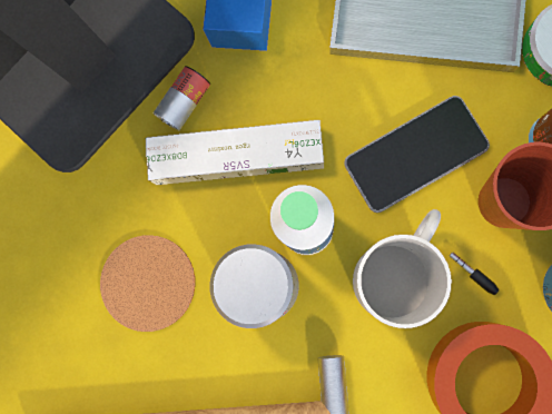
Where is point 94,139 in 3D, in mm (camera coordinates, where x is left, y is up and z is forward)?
(197, 73, 682)

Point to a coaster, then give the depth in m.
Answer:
(147, 283), 0.663 m

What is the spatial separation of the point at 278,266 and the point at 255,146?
0.149m

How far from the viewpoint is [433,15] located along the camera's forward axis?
67.3 cm

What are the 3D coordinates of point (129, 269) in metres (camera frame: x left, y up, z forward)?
(0.155, -0.067, 0.667)

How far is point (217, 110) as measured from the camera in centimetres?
68.4

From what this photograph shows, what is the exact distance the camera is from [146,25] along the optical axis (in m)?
0.692

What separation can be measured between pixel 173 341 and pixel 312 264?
167 millimetres

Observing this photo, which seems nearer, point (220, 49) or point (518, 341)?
point (518, 341)

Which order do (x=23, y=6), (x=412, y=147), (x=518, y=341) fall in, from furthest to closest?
1. (x=412, y=147)
2. (x=518, y=341)
3. (x=23, y=6)

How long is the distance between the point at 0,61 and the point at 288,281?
338 mm

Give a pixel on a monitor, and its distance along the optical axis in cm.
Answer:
[53, 38], 58.5 cm

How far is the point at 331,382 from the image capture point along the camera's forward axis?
613 mm

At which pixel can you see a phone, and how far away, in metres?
(416, 154), 0.651 metres

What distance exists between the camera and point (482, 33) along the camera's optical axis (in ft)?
2.184

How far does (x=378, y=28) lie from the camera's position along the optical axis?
0.676 meters

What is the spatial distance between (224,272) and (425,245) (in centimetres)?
17.8

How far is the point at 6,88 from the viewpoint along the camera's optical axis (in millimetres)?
698

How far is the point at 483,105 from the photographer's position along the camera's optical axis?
0.659 meters

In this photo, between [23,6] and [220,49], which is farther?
[220,49]
